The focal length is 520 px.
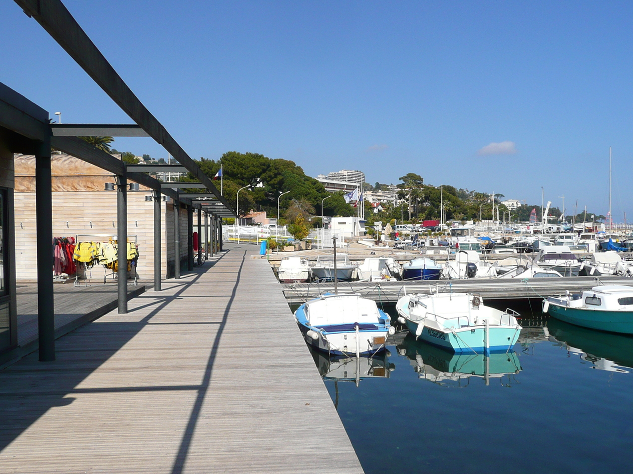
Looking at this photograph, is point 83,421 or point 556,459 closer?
point 83,421

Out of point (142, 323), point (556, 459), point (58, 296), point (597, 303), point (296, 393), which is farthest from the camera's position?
point (597, 303)

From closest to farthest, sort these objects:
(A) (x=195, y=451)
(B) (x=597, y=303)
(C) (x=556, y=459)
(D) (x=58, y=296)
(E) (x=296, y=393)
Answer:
(A) (x=195, y=451) < (E) (x=296, y=393) < (C) (x=556, y=459) < (D) (x=58, y=296) < (B) (x=597, y=303)

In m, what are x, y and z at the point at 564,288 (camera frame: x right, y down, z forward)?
(10.04, 2.10, 21.13)

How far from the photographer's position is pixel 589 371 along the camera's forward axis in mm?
13034

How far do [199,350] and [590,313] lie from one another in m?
13.8

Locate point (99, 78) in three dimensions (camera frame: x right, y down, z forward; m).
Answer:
(-2.02, -1.49, 4.93)

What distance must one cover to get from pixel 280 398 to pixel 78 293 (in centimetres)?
964

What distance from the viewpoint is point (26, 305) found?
1135 cm

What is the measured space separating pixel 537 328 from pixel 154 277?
42.9 feet

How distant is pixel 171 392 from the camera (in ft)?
19.9

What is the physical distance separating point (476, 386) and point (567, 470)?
425cm

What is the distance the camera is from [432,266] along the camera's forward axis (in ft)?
90.2

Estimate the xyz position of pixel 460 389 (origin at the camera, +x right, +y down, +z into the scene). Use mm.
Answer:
(3172, 3359, 11467)

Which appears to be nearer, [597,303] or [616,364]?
[616,364]

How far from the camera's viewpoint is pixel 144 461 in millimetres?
4283

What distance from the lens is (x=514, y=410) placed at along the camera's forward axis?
999 centimetres

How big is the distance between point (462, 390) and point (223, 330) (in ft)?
17.9

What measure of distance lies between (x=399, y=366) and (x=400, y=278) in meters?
16.2

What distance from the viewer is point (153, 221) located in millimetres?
16733

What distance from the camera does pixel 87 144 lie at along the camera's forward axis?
8.29m

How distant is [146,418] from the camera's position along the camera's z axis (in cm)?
524
